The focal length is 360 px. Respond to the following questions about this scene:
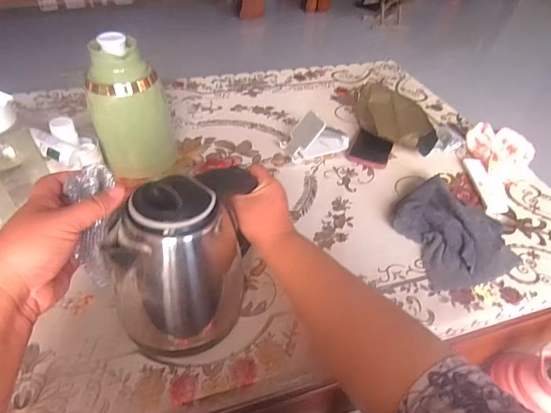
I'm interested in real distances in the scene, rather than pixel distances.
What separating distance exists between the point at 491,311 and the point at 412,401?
294 mm

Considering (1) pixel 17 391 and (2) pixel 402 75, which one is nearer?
(1) pixel 17 391

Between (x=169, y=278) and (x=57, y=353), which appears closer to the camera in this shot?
(x=169, y=278)

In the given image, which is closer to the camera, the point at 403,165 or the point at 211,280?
the point at 211,280

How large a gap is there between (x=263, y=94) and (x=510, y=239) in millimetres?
621

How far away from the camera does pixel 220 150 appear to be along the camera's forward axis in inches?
29.06

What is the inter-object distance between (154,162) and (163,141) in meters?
0.043

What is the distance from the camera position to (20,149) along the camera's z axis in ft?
1.609

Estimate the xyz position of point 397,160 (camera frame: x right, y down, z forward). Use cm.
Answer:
(25.0, -9.4, 73.9)

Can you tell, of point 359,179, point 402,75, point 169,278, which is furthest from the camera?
point 402,75

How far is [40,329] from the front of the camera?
0.452 metres

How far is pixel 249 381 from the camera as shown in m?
0.428

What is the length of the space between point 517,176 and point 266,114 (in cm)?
53.8

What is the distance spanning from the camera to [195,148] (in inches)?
29.06

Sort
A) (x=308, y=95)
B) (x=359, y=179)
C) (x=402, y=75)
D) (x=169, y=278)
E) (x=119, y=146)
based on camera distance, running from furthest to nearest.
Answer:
(x=402, y=75) → (x=308, y=95) → (x=359, y=179) → (x=119, y=146) → (x=169, y=278)

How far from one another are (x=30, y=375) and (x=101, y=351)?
0.076m

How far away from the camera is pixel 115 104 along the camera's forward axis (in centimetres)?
59.0

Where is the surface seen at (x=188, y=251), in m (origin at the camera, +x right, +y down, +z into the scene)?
(-0.091, 0.047, 0.378)

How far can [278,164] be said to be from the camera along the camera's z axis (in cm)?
71.6

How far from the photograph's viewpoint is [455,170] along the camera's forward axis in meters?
0.725

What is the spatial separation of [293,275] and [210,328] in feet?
0.443

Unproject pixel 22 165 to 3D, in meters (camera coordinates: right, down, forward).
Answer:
(-0.348, -0.057, 0.499)

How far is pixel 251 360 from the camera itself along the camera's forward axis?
0.439 metres
